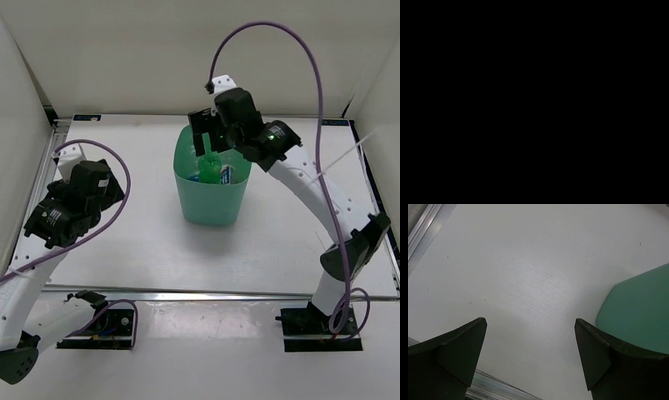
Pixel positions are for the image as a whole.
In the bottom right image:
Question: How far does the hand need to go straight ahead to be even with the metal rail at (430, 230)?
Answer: approximately 30.7 cm

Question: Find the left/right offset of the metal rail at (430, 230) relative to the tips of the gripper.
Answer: left: 25.9 cm

